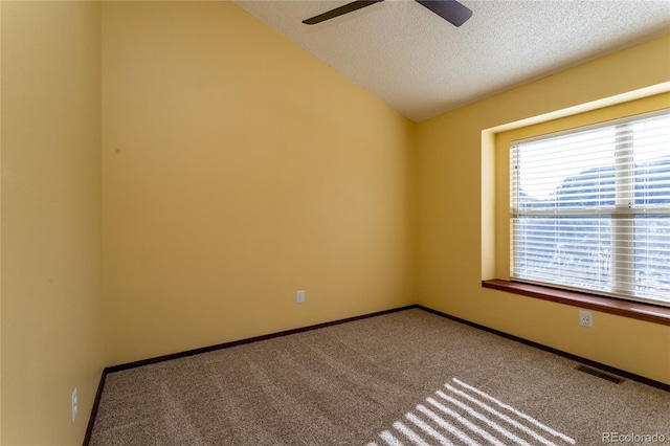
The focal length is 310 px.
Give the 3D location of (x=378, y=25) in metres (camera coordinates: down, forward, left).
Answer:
(-1.68, 2.65, -0.37)

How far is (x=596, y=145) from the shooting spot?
2660 mm

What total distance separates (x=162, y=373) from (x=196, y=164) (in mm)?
1663

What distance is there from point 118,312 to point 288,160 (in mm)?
1933

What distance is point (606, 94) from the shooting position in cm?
237

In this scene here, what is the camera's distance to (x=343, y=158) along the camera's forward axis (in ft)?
11.6

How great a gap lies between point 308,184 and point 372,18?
5.21 feet

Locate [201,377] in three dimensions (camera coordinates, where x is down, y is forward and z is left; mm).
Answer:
(1126, 2268, 973)

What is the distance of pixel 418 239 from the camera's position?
4129mm

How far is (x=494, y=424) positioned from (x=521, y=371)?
0.82 meters

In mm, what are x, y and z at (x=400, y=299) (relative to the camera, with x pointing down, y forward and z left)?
(993, 4012, -844)

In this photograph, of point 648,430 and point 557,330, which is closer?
point 648,430

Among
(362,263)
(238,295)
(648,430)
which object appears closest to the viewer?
(648,430)

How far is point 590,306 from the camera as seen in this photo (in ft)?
8.07

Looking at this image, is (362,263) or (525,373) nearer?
(525,373)

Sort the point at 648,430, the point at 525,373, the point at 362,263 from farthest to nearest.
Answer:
the point at 362,263
the point at 525,373
the point at 648,430

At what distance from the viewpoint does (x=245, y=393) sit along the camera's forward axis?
2.07 m

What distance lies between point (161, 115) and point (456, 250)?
10.6 feet

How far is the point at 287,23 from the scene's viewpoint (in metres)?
2.97

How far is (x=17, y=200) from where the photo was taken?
2.92 ft

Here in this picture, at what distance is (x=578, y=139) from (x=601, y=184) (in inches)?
17.8

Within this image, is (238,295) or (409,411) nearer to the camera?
(409,411)

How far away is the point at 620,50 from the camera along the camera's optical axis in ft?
7.50
